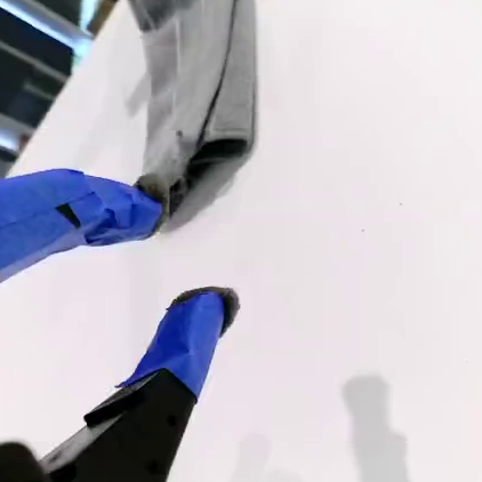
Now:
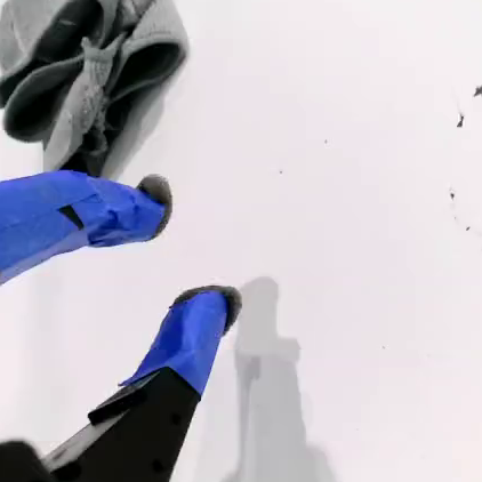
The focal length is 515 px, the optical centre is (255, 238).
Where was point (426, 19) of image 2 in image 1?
[477, 106]
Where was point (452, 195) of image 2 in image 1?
out of view
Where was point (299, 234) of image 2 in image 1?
[389, 282]
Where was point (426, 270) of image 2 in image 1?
out of view
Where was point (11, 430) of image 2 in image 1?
hidden
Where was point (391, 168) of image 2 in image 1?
[462, 224]
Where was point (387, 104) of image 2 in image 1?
[452, 173]
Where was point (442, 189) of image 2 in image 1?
out of view
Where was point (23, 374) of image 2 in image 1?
hidden
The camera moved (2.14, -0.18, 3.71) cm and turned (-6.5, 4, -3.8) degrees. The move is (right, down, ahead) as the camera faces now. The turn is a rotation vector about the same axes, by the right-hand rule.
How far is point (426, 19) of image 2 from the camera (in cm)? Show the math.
Same point in image 1: (477, 106)
Lens distortion: small
Without the rotation = (477, 106) rotated by (6.5, -4, 3.8) degrees = (452, 61)
Parallax in y = 61 - 19 = 42 px
Pixels from centre = 61 - 238 = -177 px
Depth = (focal length × move down - pixels from centre × move ahead) / parallax = (515 × (-0.18) - (-177) × 3.71) / 42 = (-92.7 - (-656.67)) / 42 = 563.97 / 42 = 13.4 cm
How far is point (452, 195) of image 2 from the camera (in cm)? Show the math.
Same point in image 1: out of view, so can't triangulate
Depth by eye ≈ 12.2 cm
